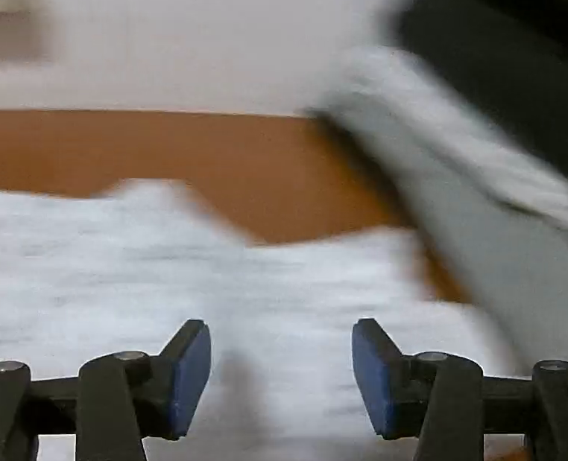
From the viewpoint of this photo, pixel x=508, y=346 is 21 centimeters away.
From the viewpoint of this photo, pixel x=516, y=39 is 31 centimeters away.
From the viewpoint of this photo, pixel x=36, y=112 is 41 centimeters away.
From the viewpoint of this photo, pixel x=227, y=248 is 26 centimeters away.
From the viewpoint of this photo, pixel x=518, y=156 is 28 centimeters away.
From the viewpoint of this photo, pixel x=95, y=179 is 33 centimeters away.
